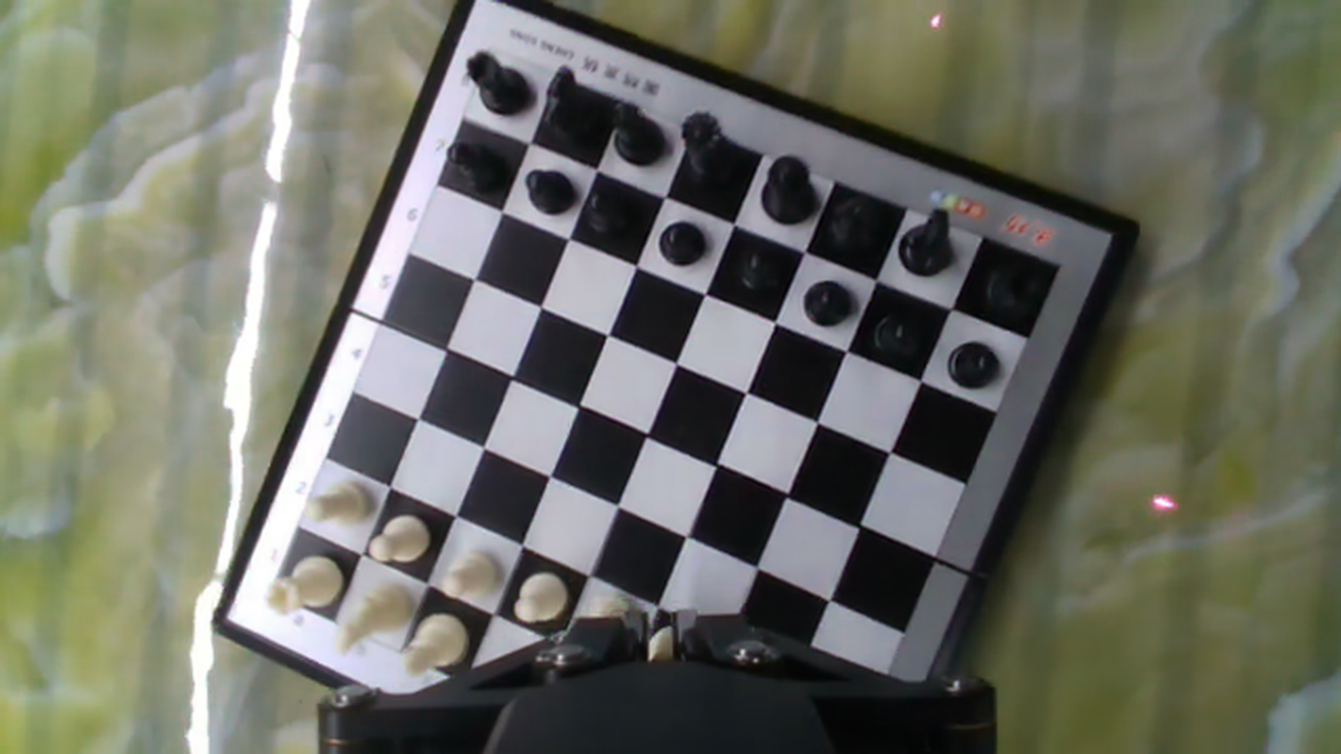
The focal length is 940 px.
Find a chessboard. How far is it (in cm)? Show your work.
Position in the image: (692, 398)
Edge pixels: (343, 297), (994, 559)
Apparent span = √((994 − 343)² + (559 − 297)²) = 702 px
Physical span ≈ 20.8 cm
Depth = focal length × physical span / apparent span = 940 × 20.8 / 702 = 27.9 cm
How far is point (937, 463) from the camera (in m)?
0.269
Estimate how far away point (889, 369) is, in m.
0.271
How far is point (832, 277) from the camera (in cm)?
27.3
